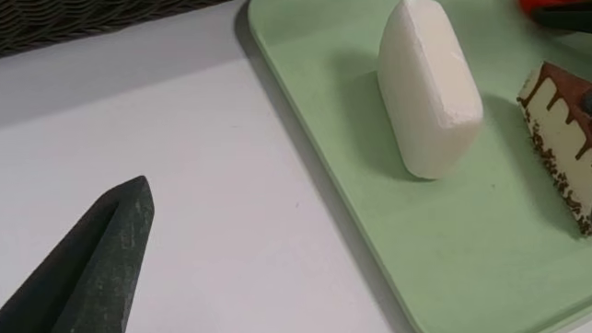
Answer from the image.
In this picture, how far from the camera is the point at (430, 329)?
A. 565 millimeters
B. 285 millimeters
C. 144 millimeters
B
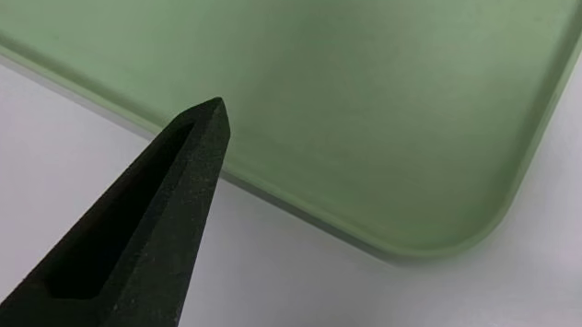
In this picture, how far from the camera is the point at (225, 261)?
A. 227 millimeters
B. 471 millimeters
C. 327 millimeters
A
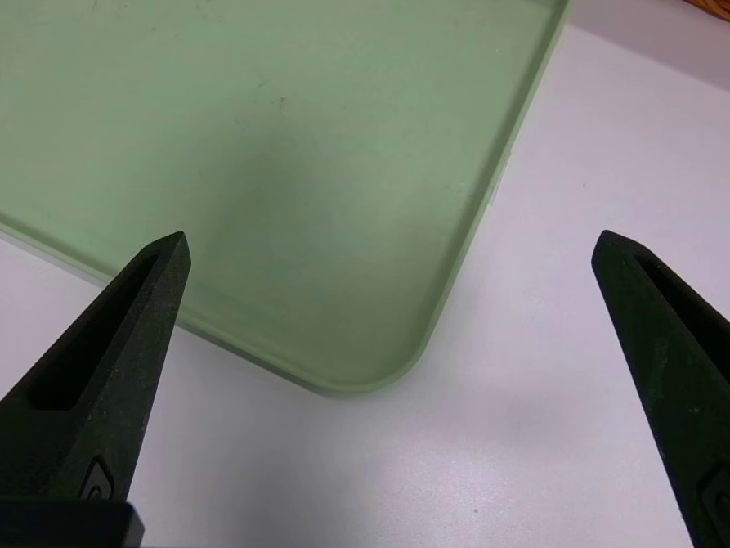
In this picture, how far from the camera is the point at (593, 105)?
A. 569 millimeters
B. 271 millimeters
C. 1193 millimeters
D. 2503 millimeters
B
